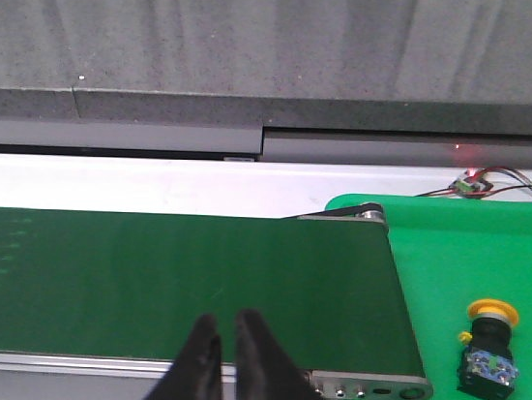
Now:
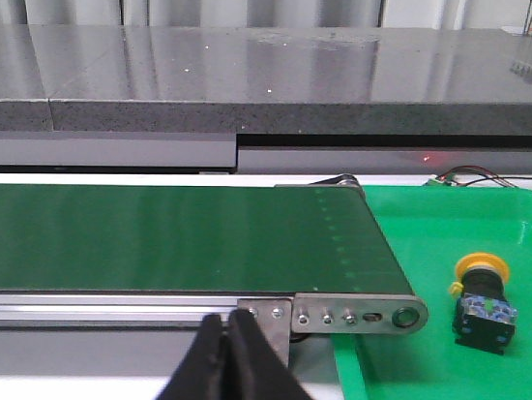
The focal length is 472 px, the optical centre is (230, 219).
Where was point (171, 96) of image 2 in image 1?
[197, 84]
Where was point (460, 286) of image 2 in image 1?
[469, 336]
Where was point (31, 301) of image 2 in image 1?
[76, 361]
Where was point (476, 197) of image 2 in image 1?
[503, 214]
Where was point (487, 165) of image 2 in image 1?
[524, 161]
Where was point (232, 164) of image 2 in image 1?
[257, 150]
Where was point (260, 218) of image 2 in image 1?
[283, 263]
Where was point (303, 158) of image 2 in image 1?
[330, 147]
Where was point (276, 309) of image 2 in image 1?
hidden
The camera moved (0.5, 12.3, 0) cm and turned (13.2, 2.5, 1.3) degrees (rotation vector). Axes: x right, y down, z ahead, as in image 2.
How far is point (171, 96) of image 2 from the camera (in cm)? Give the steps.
Match in image 1: (197, 84)
Lens distortion: small
Without the rotation = (197, 84) rotated by (-13.2, -2.5, -1.3) degrees = (176, 197)
Shift in y = 197 - 96 = 101 px
Pixels from centre = 197 - 219 = -22 px
Depth = (focal length * move down - pixels from centre * move ahead) / shift = (472 * 12.3 - (-22) * 0) / 101 = (5805.6 - 0) / 101 = 5805.6 / 101 = 57.5 cm
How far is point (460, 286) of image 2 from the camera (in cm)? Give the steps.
Match in image 1: (469, 336)
Lens distortion: small
Without the rotation = (469, 336) rotated by (-13.2, -2.5, -1.3) degrees = (467, 451)
Shift in y = 451 - 286 = 165 px
Pixels from centre = 451 - 219 = 232 px
Depth = (focal length * move down - pixels from centre * move ahead) / shift = (472 * 12.3 - 232 * 0) / 165 = (5805.6 - 0) / 165 = 5805.6 / 165 = 35.2 cm
